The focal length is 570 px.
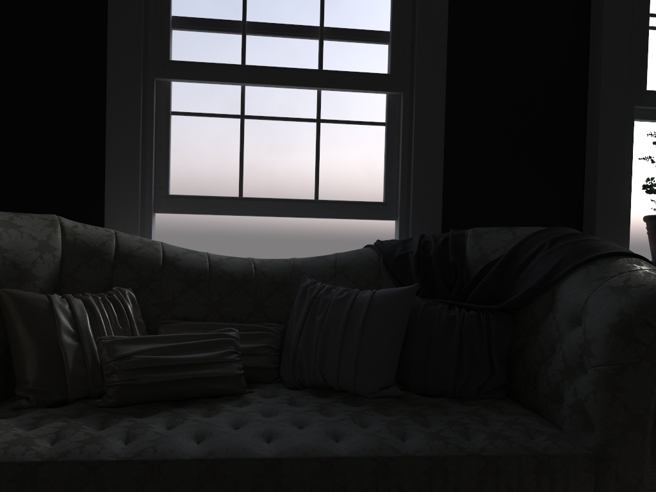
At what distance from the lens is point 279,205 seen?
3194 millimetres

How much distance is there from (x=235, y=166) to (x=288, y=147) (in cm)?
32

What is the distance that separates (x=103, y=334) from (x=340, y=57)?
1.98 meters

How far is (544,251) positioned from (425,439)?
964 mm

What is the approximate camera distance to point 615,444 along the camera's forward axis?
1728mm

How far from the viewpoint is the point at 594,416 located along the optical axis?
1778 millimetres

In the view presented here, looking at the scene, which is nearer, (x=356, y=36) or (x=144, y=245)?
(x=144, y=245)

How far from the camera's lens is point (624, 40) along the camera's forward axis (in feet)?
10.9

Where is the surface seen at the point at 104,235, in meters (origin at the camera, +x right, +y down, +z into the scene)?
(-1.00, -0.10, 2.53)

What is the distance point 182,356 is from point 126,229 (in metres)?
1.21

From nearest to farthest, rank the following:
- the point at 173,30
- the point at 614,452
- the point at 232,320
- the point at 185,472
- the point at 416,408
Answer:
the point at 185,472
the point at 614,452
the point at 416,408
the point at 232,320
the point at 173,30

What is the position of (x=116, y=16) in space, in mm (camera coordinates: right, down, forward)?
(-1112, -1262, 2982)

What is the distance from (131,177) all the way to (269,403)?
159 centimetres

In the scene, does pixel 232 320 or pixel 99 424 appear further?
pixel 232 320

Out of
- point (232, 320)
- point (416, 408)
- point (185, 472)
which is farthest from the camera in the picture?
point (232, 320)

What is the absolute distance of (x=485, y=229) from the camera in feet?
8.63

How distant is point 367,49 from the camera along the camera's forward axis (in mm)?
3200

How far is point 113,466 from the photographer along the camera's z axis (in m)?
1.58

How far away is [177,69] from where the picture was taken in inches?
120

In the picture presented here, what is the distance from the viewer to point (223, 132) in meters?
3.17

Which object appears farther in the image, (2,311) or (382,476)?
(2,311)

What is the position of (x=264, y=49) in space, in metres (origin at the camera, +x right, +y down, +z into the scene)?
(-0.35, -1.15, 3.13)

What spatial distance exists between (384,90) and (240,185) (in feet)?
3.18
